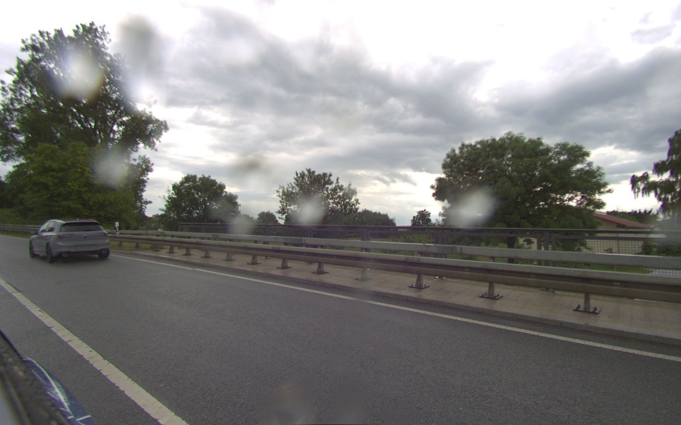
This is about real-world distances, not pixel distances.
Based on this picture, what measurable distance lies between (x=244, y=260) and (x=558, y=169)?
1871 centimetres

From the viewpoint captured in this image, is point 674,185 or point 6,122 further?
point 6,122

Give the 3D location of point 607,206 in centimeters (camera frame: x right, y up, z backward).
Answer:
(1858, 33, -2415)

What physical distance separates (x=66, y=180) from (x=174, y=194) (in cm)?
1755

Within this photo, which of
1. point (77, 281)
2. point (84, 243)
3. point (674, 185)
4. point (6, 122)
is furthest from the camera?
point (6, 122)

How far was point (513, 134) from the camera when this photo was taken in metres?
25.6

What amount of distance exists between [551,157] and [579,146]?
157cm

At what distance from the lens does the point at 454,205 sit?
26557 mm

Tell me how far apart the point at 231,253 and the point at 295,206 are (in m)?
25.3

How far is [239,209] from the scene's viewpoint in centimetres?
5532

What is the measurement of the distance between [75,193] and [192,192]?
1834 cm

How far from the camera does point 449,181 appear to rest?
26870 millimetres

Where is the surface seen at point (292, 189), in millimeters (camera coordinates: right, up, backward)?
(-4695, 2341, -38552)

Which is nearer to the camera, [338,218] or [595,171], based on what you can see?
[595,171]

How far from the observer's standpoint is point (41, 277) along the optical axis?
9433mm

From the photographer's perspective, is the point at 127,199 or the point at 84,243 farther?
the point at 127,199

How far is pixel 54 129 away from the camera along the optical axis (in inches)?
2065

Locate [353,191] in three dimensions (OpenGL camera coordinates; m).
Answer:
(1.94, 2.10, -37.46)

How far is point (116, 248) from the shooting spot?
11444 millimetres

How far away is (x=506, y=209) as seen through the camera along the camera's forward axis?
850 inches

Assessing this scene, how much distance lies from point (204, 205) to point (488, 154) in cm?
3749

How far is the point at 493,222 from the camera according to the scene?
21738 millimetres

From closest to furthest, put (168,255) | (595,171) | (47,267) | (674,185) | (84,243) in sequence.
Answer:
(84,243), (47,267), (168,255), (595,171), (674,185)
